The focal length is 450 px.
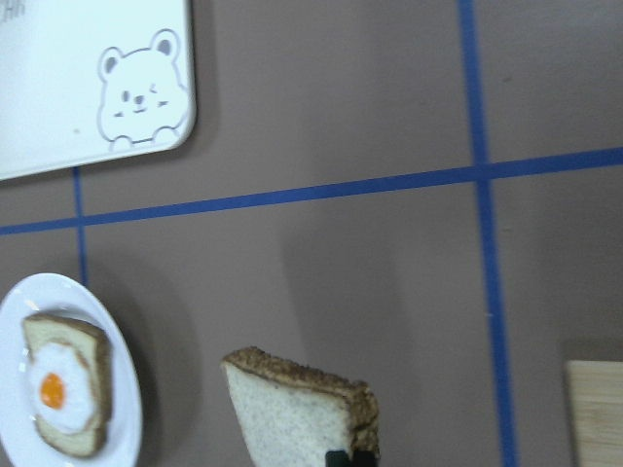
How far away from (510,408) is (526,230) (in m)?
0.114

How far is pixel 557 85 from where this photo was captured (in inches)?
10.81

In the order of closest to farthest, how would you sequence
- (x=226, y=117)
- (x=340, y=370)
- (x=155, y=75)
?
(x=340, y=370) < (x=226, y=117) < (x=155, y=75)

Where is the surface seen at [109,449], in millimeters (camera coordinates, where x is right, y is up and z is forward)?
(-196, -210, 432)

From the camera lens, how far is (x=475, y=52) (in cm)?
29.5

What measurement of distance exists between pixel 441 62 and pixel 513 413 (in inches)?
9.25

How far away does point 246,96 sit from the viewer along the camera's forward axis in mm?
374

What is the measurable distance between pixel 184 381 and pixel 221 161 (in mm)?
199

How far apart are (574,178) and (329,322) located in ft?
0.627

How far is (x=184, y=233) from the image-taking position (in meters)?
0.405

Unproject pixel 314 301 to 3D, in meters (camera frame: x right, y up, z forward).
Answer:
(0.002, -0.053, 0.348)

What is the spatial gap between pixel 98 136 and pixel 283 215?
0.226 m

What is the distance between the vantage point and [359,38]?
331mm

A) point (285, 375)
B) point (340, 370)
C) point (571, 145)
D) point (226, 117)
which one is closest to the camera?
point (285, 375)

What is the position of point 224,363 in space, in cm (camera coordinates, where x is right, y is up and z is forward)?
(-4.0, -5.9, 20.3)

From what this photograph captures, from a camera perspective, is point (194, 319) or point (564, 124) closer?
point (564, 124)

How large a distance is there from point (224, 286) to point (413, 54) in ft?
0.772

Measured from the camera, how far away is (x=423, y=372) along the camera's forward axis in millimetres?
311

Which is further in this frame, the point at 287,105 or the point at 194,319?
the point at 194,319

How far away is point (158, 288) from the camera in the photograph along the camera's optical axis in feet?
1.374

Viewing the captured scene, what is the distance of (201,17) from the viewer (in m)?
0.394

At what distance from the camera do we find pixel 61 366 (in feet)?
1.425

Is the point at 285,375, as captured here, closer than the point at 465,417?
Yes
